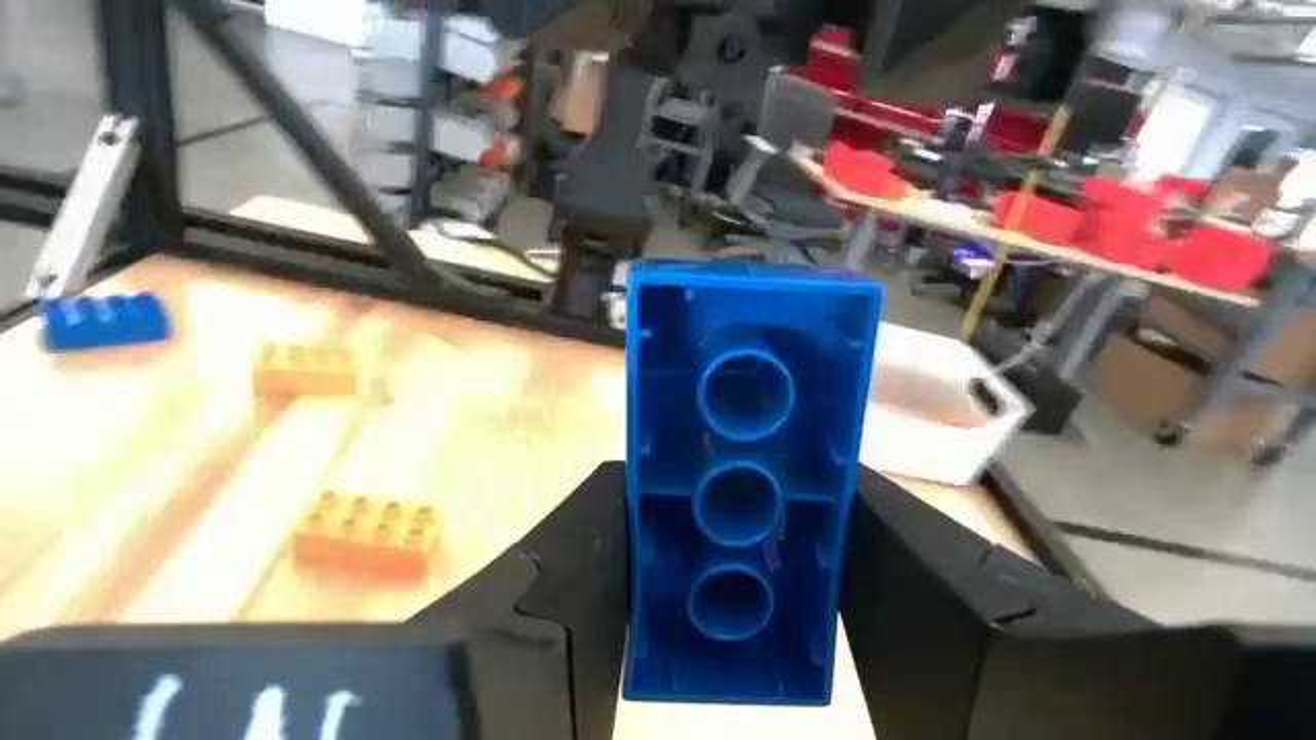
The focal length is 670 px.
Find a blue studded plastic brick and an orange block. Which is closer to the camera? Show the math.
Blue studded plastic brick: pixel (751, 336), depth: about 8.7 cm
Orange block: pixel (367, 535), depth: about 32.6 cm
Comparison: 8.7 < 32.6
Closer: blue studded plastic brick
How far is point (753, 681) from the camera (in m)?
0.099
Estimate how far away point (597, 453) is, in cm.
46.8
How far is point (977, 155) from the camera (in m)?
2.581
